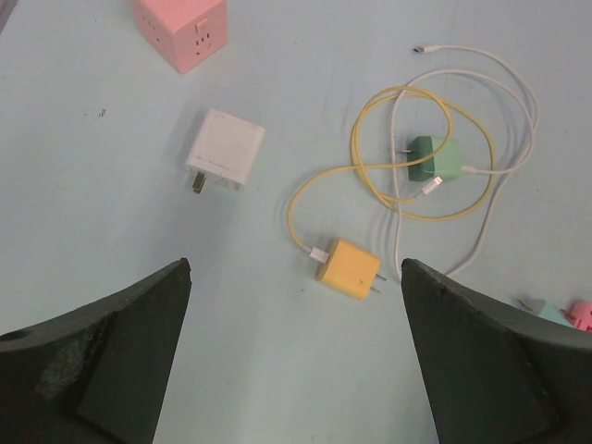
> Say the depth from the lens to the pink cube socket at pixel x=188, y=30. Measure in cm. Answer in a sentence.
From the viewpoint of this photo, the pink cube socket at pixel x=188, y=30 is 30 cm away.
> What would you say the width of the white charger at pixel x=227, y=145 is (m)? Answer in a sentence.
The width of the white charger at pixel x=227, y=145 is 0.05 m.
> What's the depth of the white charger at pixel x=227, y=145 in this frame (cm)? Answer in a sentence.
The white charger at pixel x=227, y=145 lies at roughly 31 cm from the camera.
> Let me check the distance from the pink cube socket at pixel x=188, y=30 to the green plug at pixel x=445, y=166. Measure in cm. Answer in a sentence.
The 3D distance between the pink cube socket at pixel x=188, y=30 and the green plug at pixel x=445, y=166 comes to 26 cm.
